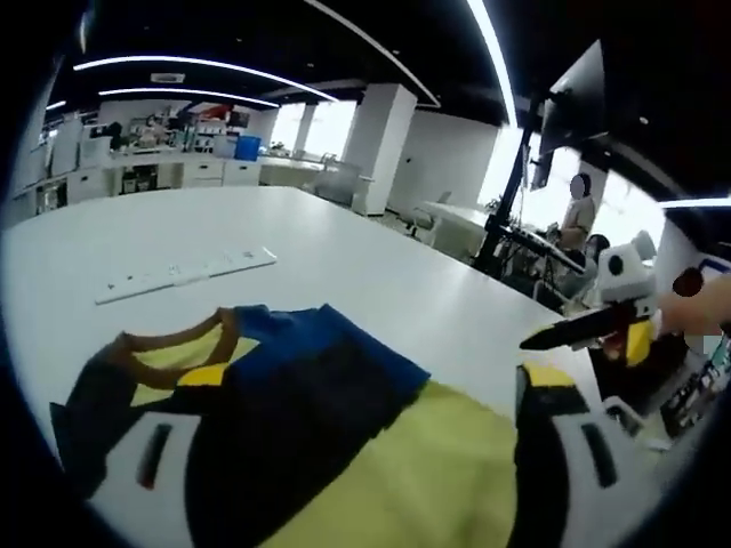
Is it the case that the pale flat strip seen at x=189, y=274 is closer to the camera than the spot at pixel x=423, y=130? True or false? True.
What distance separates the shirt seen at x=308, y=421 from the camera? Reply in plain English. Somewhere near 14 cm.
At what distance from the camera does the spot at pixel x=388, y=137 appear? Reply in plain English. Somewhere near 387 cm.
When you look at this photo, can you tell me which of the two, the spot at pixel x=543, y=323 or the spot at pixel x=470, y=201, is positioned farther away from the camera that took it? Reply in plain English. The spot at pixel x=470, y=201.
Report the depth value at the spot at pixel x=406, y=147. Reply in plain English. Around 478 cm.
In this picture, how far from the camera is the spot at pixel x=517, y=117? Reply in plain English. I'd estimate 314 cm.
